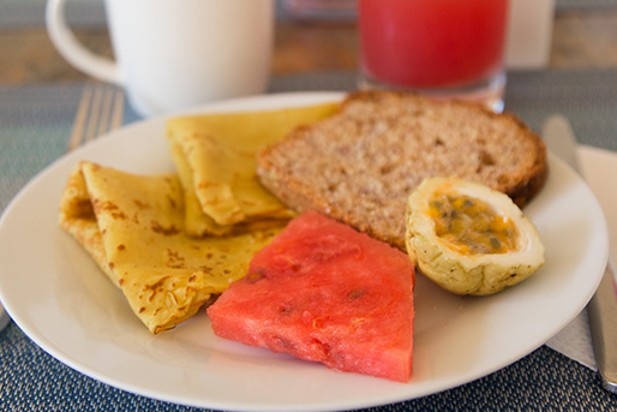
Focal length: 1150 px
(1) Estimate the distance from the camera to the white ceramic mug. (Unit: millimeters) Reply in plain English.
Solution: Around 545 millimeters.
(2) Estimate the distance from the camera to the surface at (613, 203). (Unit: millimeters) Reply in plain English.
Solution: Around 482 millimeters.
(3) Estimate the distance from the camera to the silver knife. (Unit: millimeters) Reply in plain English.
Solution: Around 423 millimeters.
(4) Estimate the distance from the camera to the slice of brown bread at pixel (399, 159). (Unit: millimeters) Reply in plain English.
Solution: Around 486 millimeters.
